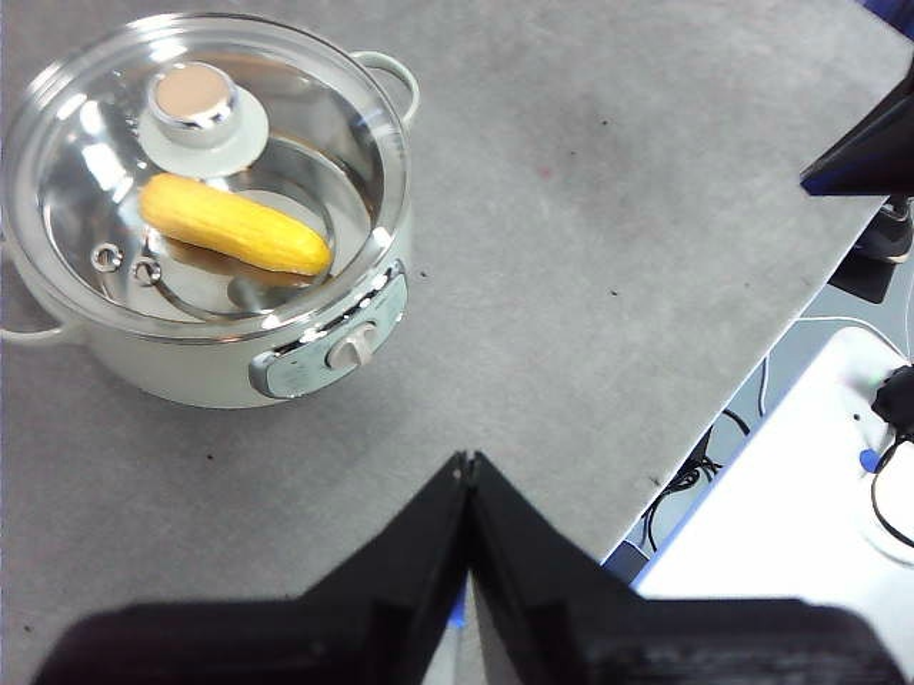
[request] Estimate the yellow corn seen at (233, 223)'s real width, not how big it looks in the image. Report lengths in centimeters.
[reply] 4.2
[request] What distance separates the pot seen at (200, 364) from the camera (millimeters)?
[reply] 381
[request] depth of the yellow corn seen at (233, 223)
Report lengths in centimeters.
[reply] 43.4
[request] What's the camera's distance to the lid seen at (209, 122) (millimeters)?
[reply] 345
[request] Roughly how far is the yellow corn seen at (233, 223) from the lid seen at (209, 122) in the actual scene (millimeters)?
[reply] 98
